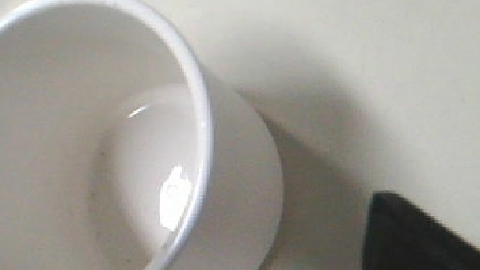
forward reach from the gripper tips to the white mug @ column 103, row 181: 14 cm
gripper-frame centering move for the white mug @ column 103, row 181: left 2 cm / down 6 cm
